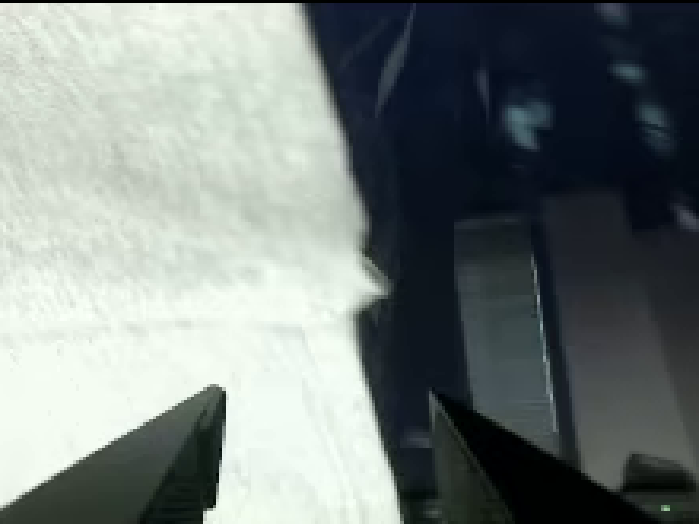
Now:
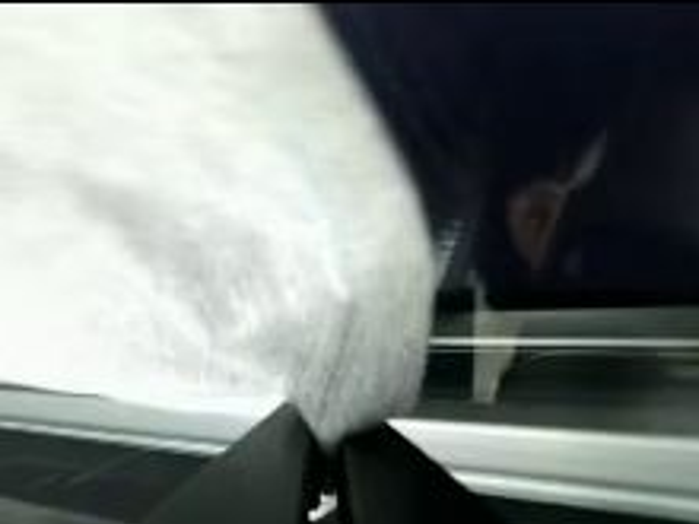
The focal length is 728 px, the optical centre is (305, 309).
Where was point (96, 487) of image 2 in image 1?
out of view
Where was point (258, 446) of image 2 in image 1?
on the gripper
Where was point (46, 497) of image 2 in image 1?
out of view
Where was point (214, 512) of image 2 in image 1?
on the gripper
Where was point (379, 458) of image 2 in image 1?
on the gripper
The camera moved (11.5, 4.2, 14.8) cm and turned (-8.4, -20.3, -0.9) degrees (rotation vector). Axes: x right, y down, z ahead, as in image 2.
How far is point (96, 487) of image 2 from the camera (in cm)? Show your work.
In image 1: out of view, so can't triangulate
Depth by eye ≈ 33.9 cm
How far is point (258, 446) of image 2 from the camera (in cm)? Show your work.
In image 1: it moves with the camera, so can't triangulate
Depth by eye ≈ 13.0 cm
